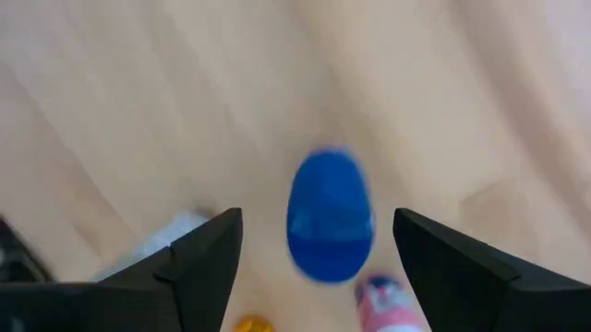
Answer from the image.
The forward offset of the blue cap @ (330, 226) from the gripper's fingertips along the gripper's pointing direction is 2 cm.
